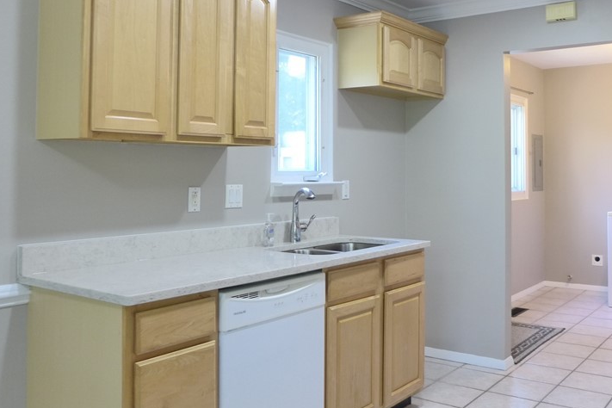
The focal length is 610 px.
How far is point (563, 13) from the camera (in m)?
3.829
